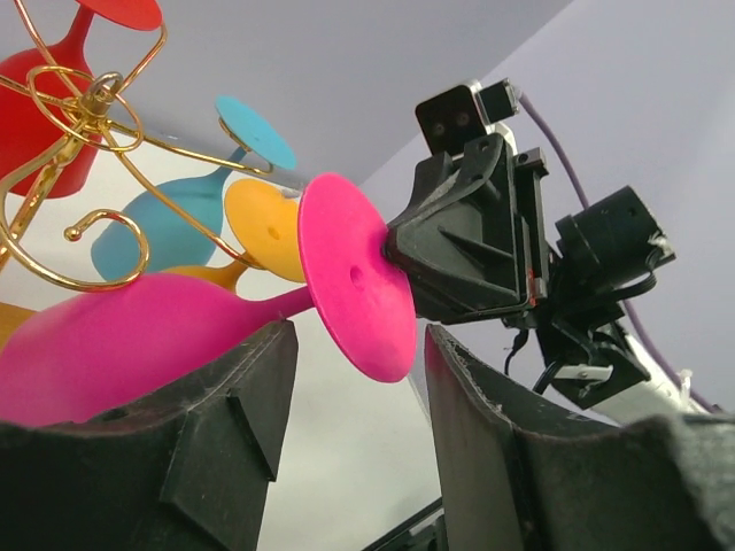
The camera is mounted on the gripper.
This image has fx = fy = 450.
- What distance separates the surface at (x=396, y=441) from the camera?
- 78.1 centimeters.
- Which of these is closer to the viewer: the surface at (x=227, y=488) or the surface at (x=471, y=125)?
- The surface at (x=227, y=488).
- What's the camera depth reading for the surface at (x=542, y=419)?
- 7.1 centimeters.
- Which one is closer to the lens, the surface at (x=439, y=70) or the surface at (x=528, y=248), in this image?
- The surface at (x=528, y=248).
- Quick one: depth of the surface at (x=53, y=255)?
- 51.4 centimeters.
